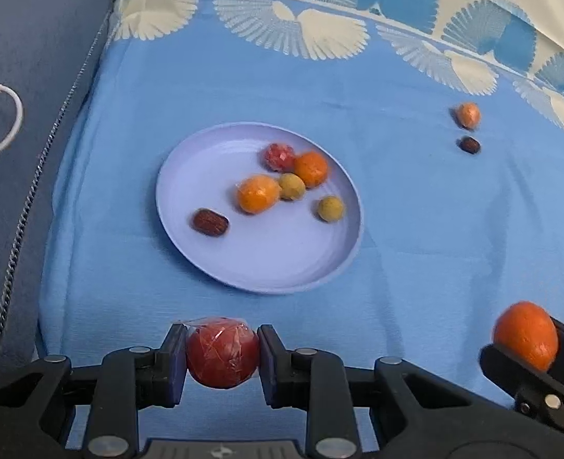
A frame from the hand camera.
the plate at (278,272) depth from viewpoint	0.346 m
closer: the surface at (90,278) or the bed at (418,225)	The surface at (90,278)
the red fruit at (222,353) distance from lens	0.125 m
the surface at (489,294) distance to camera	0.388 m
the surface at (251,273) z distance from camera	0.339 m
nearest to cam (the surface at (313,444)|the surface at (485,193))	The surface at (313,444)
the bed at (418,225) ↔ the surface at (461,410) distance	0.373 m
